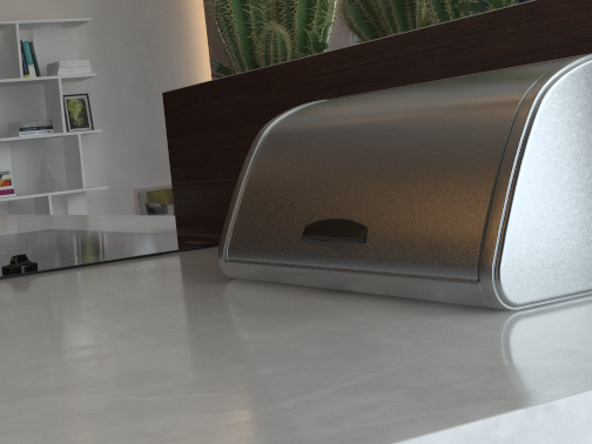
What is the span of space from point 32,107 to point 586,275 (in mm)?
6236

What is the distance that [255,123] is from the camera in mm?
1263

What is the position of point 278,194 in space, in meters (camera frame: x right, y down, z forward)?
(-0.01, -0.02, 0.84)

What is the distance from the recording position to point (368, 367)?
51cm

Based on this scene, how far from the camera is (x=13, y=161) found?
6.49 m

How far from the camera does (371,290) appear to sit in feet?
2.37

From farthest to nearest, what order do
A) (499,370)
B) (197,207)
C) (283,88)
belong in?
(197,207) → (283,88) → (499,370)

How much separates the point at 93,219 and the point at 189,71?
508cm

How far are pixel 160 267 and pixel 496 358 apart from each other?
1.97 feet

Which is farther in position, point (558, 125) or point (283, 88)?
point (283, 88)

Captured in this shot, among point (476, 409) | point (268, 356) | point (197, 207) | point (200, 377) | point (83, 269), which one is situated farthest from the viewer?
point (197, 207)

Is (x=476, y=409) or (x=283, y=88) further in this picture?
(x=283, y=88)

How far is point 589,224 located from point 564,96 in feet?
0.25

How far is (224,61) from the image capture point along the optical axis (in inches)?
272

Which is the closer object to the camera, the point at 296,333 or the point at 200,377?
the point at 200,377

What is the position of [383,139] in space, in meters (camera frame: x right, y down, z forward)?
(0.06, -0.06, 0.75)

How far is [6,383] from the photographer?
21.6 inches

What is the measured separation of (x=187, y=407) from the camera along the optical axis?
0.46 m

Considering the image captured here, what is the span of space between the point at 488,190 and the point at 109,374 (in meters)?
0.25

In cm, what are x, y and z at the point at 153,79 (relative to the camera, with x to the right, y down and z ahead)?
(-97, -96, 699)

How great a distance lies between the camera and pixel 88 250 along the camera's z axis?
51.7 inches

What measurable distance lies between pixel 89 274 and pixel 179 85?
242 inches

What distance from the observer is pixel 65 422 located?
46cm
